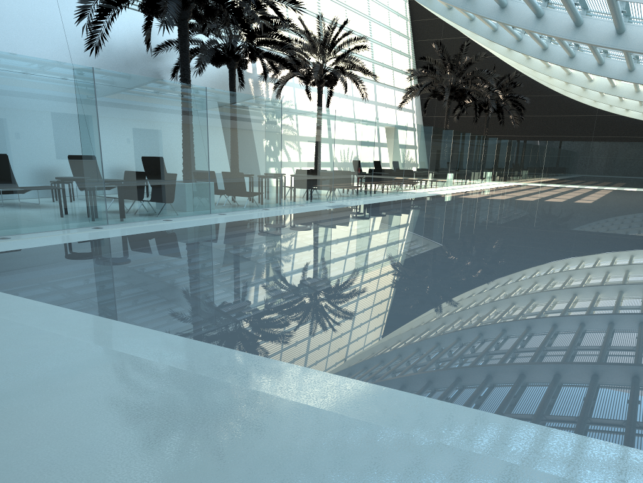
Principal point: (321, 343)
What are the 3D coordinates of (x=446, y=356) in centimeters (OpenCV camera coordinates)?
(93, 10, 407)

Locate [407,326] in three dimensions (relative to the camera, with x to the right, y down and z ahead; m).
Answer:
(0.75, -0.15, 4.79)

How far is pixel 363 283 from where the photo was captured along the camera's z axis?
20.8 ft

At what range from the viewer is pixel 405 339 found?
4.42 metres

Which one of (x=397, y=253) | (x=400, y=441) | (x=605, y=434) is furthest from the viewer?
(x=397, y=253)

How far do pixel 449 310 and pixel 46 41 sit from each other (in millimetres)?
15764

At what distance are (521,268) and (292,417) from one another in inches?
222

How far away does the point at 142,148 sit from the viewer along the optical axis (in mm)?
10530

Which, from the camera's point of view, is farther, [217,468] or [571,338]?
[571,338]

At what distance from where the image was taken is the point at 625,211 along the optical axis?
17.2 meters

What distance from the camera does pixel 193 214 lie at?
473 inches

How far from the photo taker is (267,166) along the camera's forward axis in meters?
14.0

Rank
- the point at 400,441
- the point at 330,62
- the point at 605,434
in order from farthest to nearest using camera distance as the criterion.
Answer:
the point at 330,62
the point at 605,434
the point at 400,441

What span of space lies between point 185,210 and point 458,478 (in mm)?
10596

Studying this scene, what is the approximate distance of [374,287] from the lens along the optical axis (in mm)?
6158

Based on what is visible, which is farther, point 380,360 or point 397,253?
point 397,253

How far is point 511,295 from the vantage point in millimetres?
5981

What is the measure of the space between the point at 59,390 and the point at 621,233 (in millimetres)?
11927

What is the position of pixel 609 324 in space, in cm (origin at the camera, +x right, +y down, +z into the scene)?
(264, -17, 501)

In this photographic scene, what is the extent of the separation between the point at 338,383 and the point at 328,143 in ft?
46.6

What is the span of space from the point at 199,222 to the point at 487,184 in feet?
84.4

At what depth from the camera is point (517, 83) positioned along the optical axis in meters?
33.9
